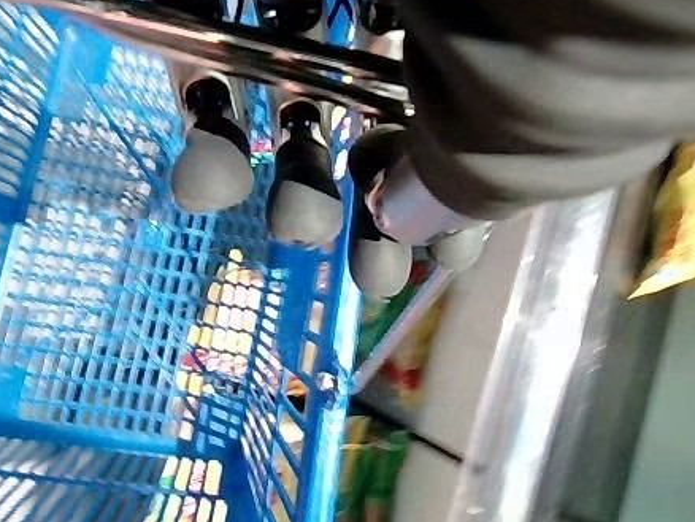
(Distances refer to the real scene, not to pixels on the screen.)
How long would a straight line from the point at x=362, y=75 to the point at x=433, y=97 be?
40 millimetres
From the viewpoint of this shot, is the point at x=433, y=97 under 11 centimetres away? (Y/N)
Y
